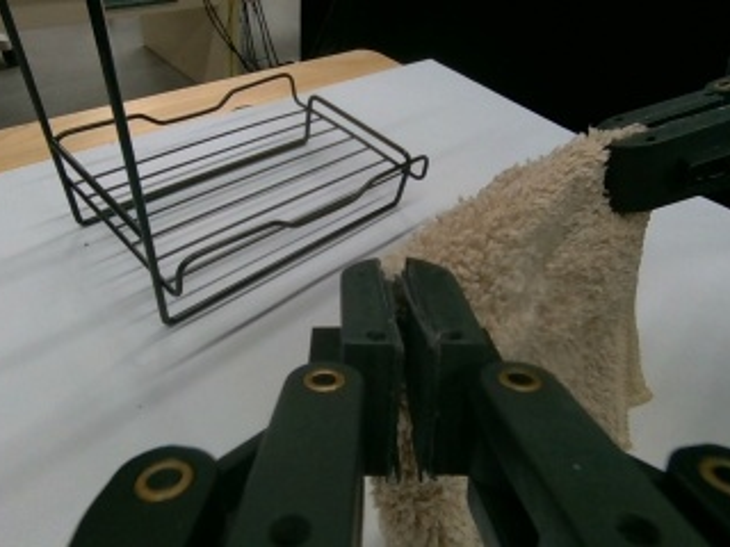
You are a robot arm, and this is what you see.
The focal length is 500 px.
(1) What's the distance to the point at (434, 390) from the camera position?
Solution: The depth is 8.0 centimetres.
(2) What's the distance to the point at (544, 313) from the camera position?
Solution: The depth is 16.0 centimetres.
(3) What's the distance to the fluffy towel at (553, 283) from the camera position?
Solution: The depth is 15.8 centimetres.
(4) What's the distance to the point at (37, 203) from the camera position?
Solution: The depth is 32.0 centimetres.
